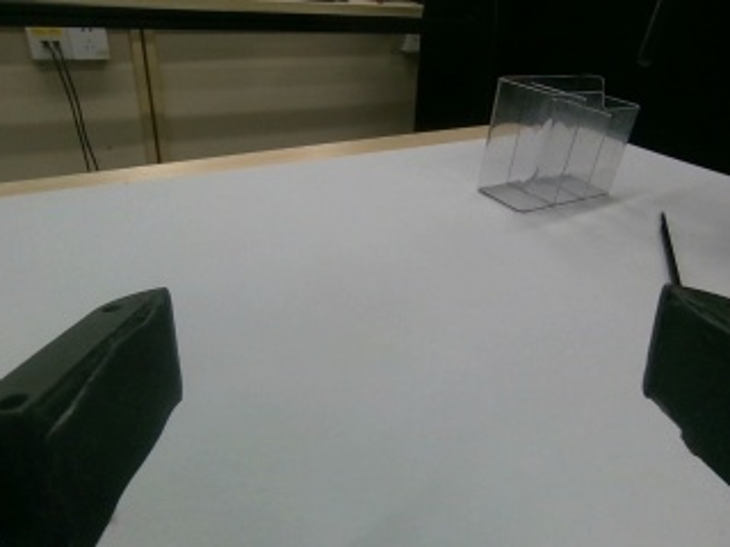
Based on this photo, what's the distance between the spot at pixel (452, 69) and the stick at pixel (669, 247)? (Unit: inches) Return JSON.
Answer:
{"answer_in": 45}
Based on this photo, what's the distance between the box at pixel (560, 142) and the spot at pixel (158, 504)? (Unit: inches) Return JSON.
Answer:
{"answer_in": 15}
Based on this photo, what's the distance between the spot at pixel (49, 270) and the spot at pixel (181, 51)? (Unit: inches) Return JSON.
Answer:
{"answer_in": 51}
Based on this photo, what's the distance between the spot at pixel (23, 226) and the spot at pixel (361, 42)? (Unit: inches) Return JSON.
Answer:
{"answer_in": 62}
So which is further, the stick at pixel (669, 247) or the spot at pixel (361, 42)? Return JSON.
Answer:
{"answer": "spot at pixel (361, 42)"}
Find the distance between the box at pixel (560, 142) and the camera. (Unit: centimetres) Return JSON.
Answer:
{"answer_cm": 40}
